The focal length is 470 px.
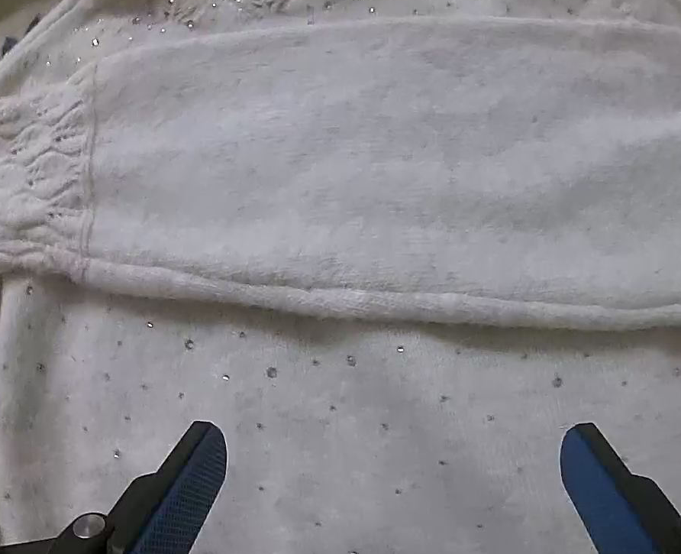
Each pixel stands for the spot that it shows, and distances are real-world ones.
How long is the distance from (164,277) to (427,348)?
10.8cm

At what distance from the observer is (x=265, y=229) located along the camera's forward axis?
0.183 metres

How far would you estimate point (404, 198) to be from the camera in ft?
0.601

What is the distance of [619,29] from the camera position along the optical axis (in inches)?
7.29

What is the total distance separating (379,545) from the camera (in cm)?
17.0

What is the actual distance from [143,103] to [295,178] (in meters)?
0.083

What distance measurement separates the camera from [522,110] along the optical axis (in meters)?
0.185

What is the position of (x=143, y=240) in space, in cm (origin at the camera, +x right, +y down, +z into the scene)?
(-8.2, -1.6, 18.4)

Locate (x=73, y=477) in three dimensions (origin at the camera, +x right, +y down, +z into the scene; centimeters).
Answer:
(-12.7, 9.0, 18.1)

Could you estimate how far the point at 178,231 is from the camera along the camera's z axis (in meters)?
0.184

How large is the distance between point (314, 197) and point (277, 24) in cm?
8.9

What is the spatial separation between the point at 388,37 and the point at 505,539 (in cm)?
22.3

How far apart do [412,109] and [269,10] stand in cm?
8.7

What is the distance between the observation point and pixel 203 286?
18.2cm

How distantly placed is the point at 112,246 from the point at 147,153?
0.139ft

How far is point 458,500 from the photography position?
0.170 metres

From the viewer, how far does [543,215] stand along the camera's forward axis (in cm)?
18.0

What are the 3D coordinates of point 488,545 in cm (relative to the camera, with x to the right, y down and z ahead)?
(6.0, 11.1, 16.7)
